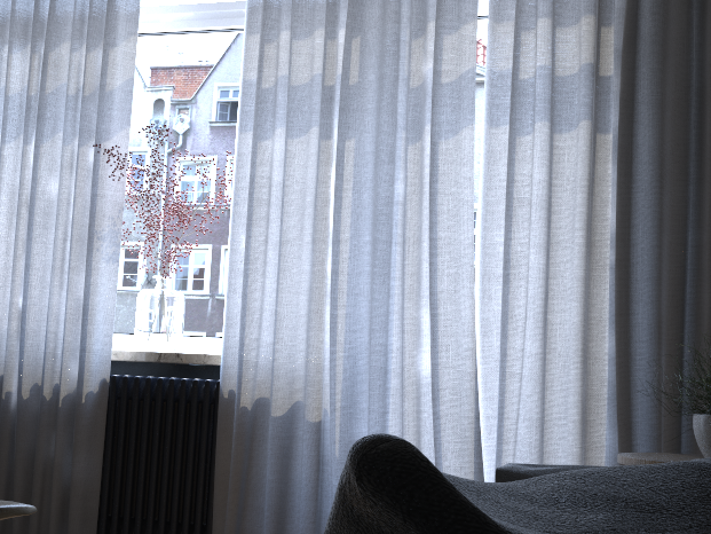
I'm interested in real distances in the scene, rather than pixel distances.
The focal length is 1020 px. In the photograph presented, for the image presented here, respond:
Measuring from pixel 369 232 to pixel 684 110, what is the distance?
108 centimetres

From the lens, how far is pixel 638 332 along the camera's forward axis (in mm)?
3096

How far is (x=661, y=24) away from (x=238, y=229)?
1.56 meters

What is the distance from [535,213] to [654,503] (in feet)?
9.26

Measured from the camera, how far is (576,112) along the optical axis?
10.7 feet

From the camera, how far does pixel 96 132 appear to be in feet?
12.4

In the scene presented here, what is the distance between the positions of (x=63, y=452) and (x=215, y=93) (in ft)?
4.98

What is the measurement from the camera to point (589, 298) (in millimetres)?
3157

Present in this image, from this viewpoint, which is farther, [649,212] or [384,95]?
[384,95]

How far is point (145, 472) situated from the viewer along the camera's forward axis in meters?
3.61

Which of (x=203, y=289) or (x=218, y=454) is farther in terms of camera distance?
(x=203, y=289)

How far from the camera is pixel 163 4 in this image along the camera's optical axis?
168 inches

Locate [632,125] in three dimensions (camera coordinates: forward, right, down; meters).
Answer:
(3.18, 0.87, -0.44)

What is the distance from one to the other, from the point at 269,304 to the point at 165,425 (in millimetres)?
596

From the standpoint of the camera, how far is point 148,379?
3634 millimetres

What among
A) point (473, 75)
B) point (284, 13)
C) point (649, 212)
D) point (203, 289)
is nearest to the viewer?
point (649, 212)

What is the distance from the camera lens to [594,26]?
10.8ft

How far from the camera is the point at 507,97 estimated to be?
3.35 metres

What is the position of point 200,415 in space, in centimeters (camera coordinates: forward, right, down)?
(360, -55, 53)

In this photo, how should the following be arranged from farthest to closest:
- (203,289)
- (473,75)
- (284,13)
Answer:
1. (203,289)
2. (284,13)
3. (473,75)

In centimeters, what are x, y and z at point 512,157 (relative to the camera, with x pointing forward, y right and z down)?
(328, 51, -35)

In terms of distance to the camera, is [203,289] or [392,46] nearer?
[392,46]

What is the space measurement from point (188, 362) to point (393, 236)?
3.02 ft
